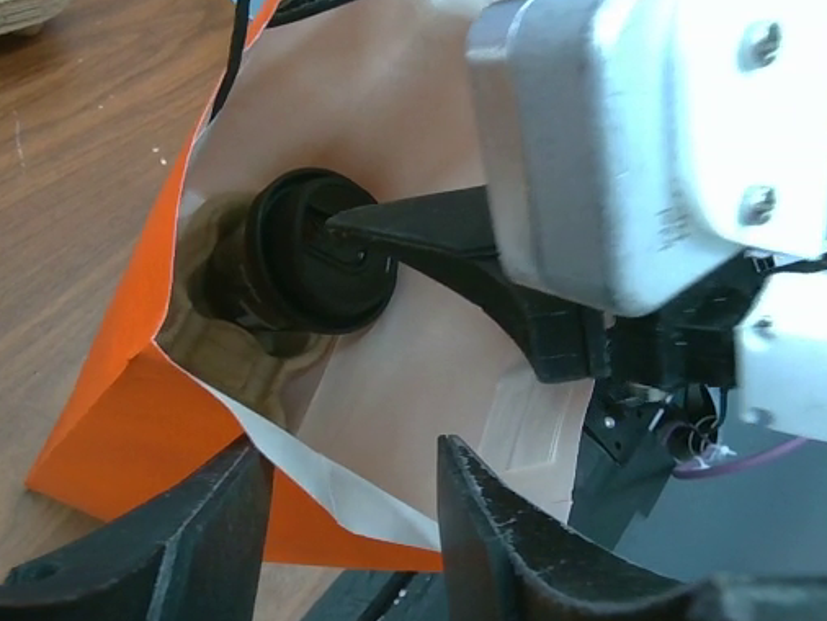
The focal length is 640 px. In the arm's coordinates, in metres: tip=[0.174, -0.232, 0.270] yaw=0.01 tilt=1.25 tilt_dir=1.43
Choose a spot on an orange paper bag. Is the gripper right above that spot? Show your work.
Orange paper bag: at (353, 90)
Spot straight below the gripper: (189, 534)
Gap right in the image: about 0.032 m
Gap up in the image: about 0.194 m
Image right, in the arm's axes = (cos(yaw), sin(yaw)) = (cos(0.01), sin(0.01)) = (1.000, 0.010)
Image up, in the arm's axes = (-sin(yaw), cos(yaw)) = (-0.010, 1.000)
Move = gap right * image right + gap up * image up = 0.032 * (1.000, 0.010) + 0.194 * (-0.010, 1.000) = (0.030, 0.194) m
New position = tip + move = (0.174, -0.232) + (0.030, 0.194) = (0.204, -0.038) m
Length of the move = sqrt(0.030^2 + 0.194^2) = 0.196 m
Lined up (within 0.02 m)? 0.196 >= 0.02, so no
